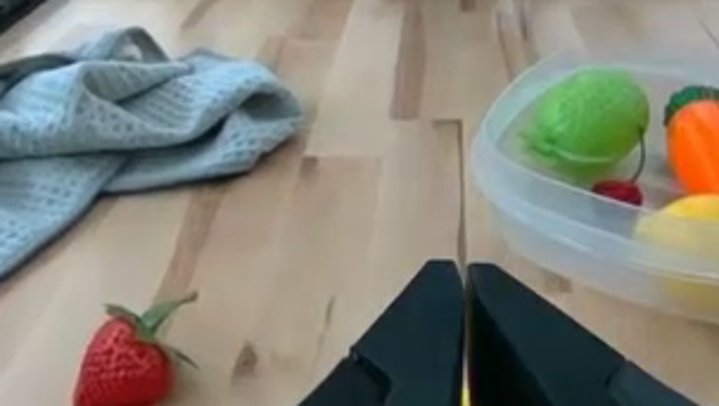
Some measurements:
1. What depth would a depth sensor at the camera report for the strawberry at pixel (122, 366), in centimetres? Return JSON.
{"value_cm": 27.5}
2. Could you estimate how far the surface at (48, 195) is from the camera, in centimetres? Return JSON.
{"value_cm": 39.3}
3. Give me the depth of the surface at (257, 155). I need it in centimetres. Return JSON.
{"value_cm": 41.5}
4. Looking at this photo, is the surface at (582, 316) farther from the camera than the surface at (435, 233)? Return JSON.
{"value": false}
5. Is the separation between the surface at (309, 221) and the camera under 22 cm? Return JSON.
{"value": false}
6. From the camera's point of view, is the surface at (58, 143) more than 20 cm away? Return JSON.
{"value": true}
